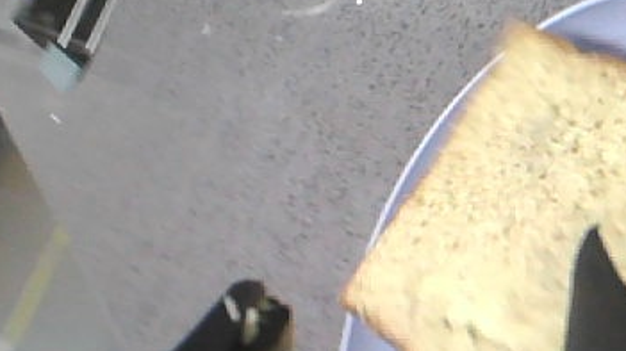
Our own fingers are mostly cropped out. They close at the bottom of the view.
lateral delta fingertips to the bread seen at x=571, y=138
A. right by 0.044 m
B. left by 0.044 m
A
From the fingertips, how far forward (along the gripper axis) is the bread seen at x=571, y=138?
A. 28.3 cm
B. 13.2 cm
B
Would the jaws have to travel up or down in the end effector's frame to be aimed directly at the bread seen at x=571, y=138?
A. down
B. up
A
